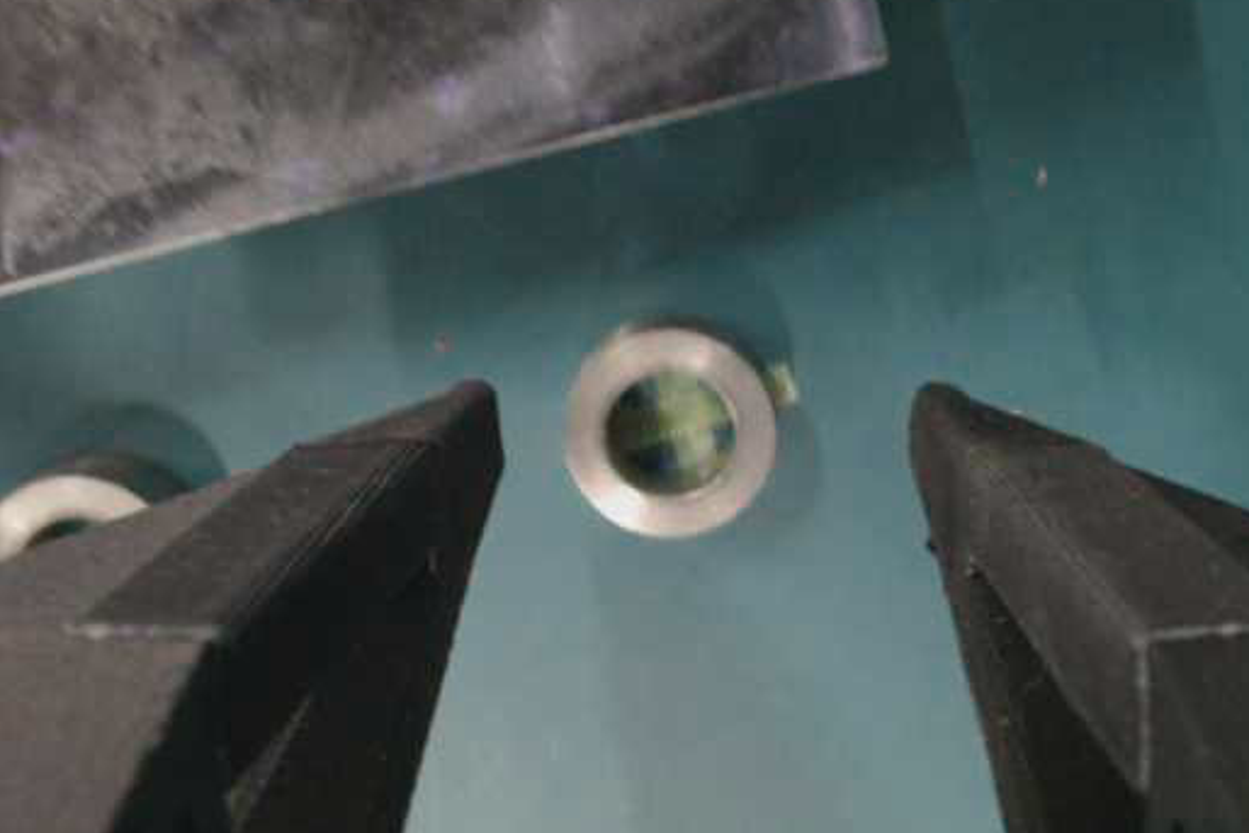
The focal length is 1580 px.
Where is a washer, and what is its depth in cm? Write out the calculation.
Location: (642, 353)
Endpoints: (671, 324), (671, 537)
Size in pixels = 537 − 324 = 213 px
Actual size ≈ 2.6 cm
Depth = focal length × actual size / size in pixels = 1580 × 2.6 / 213 = 19.3 cm
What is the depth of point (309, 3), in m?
0.158
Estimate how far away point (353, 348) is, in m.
0.191
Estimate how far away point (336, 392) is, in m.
0.192
